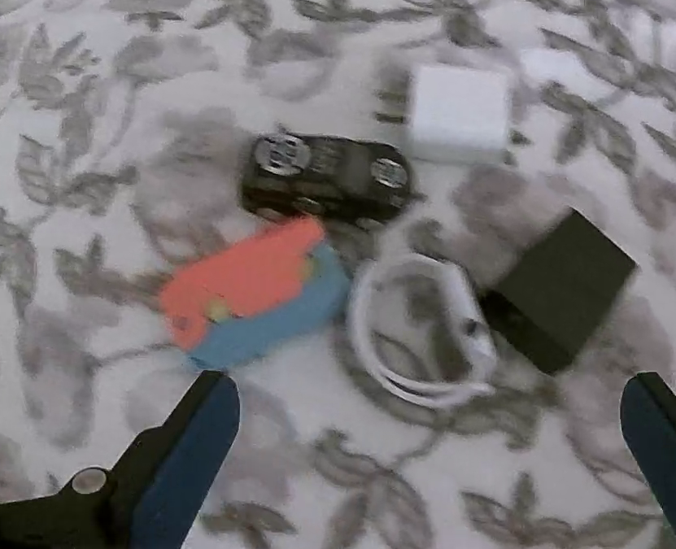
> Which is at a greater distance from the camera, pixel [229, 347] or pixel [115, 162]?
pixel [115, 162]
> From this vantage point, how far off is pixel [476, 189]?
210 mm
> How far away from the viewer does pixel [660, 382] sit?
93 mm
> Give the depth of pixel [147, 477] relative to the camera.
80 mm
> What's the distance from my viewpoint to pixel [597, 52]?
224 mm
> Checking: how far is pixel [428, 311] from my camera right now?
197 mm
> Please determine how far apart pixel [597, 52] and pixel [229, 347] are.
235 mm
